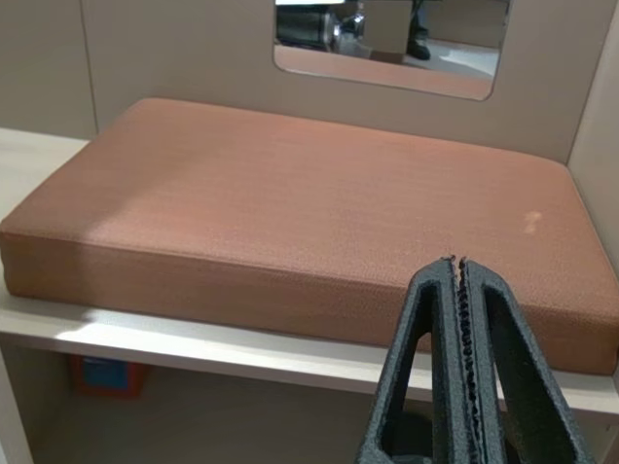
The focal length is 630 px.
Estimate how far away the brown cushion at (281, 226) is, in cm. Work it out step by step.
Physical size: about 66.9 cm
Endpoints: (36, 187), (617, 281)
Size in the image = sqrt((617 - 36)^2 + (281 - 187)^2) = 589 px
Depth = focal length * physical size / size in the image = 630 * 66.9 / 589 = 71.6 cm
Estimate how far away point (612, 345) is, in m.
0.701
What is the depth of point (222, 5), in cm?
91.1
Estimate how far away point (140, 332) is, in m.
0.674
